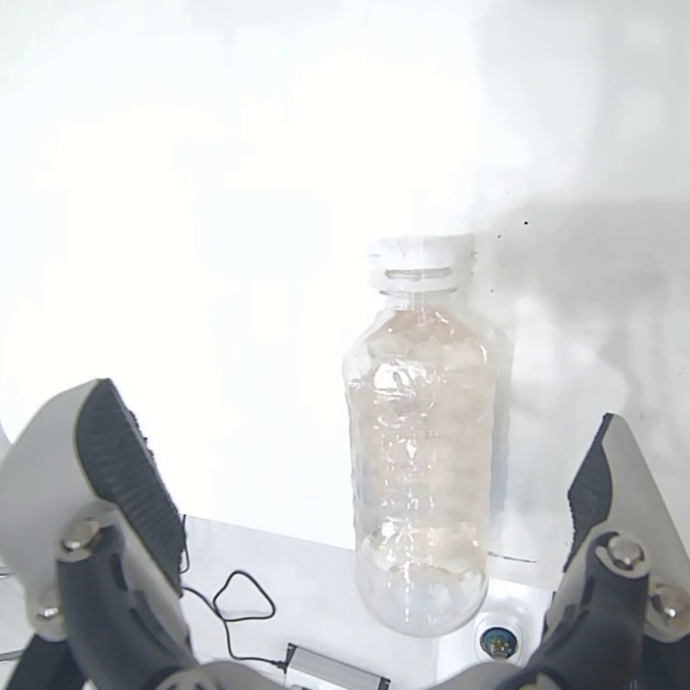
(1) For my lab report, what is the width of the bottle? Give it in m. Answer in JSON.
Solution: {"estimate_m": 0.064}
